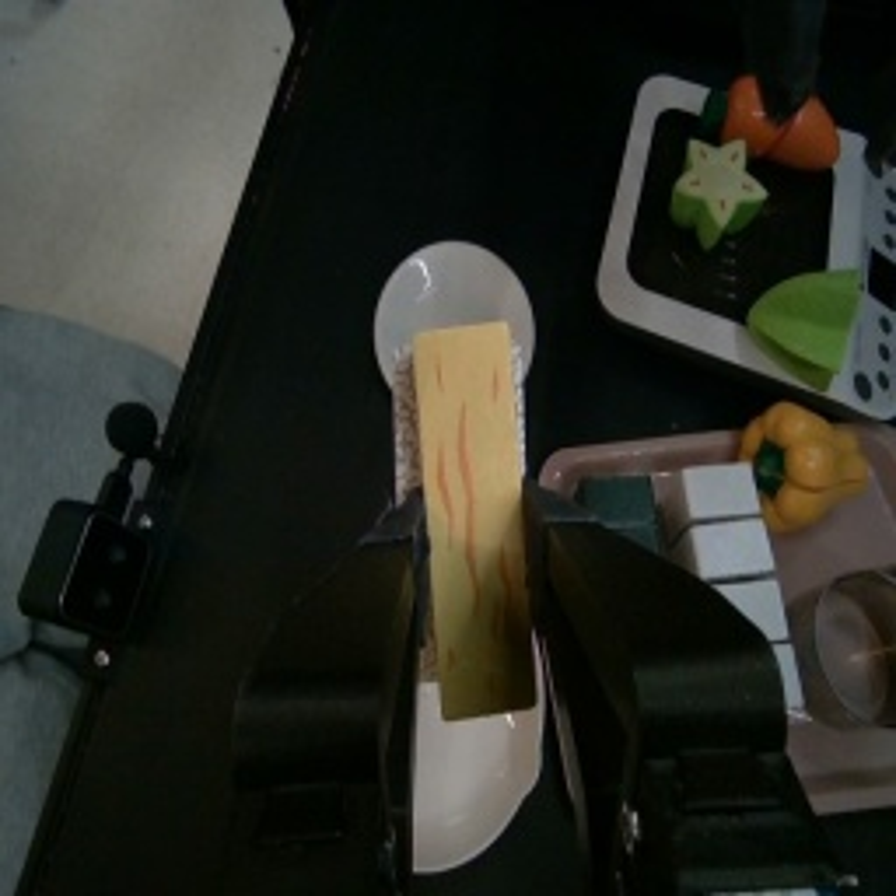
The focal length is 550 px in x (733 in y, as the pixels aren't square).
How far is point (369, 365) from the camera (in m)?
0.343
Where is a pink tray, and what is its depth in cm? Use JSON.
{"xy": [838, 771], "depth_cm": 26.9}
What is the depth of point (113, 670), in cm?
29.0
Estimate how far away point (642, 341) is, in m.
0.344
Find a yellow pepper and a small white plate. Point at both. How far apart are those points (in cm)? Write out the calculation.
Yellow pepper: pixel (803, 463), depth ≈ 26.9 cm
Small white plate: pixel (442, 285), depth ≈ 35.3 cm
Difference in the image plane ≈ 19.8 cm
Depth difference = 35.3 - 26.9 = 8.4 cm
Total distance = √(difference in the image plane² + depth difference²) = √(19.8² + 8.4²) = 21.5 cm
